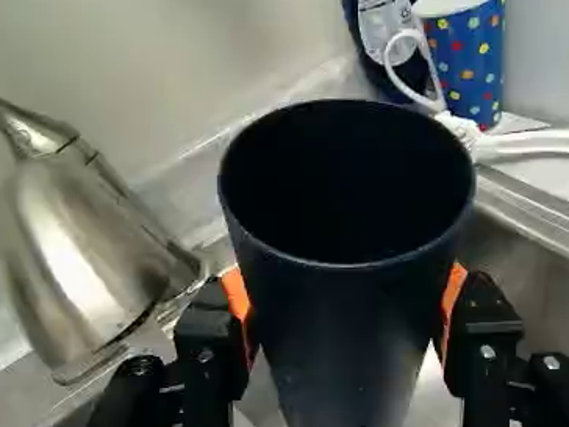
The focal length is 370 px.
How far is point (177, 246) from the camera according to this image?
1.231 ft

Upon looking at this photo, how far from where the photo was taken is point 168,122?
0.431 m

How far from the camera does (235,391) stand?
0.139 metres

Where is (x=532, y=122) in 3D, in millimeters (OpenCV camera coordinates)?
(268, -98, 364)

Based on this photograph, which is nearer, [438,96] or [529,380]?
[529,380]

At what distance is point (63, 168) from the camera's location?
17.8 cm

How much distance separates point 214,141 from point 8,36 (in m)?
0.194

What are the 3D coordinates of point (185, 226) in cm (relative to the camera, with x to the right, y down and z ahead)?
(-11.3, 1.3, 46.4)

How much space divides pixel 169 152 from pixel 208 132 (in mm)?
48

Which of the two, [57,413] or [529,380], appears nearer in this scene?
[529,380]

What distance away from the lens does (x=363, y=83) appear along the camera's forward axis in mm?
467

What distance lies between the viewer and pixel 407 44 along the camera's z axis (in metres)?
0.375

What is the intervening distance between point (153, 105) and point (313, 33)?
0.202 m

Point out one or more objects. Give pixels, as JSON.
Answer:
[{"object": "dark cup", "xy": [350, 315]}]

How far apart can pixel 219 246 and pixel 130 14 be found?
241 millimetres

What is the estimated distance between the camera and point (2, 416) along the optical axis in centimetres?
38.4

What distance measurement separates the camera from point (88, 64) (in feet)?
1.237

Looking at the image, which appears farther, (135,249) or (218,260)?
(218,260)
